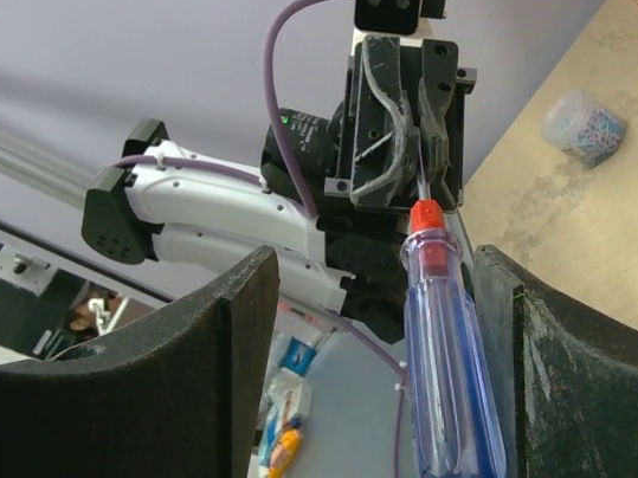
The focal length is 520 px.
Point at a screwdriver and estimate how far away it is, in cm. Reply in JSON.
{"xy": [453, 412], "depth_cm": 11.7}
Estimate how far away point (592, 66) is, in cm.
60.0
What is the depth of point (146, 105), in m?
0.76
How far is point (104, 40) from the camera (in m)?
0.72
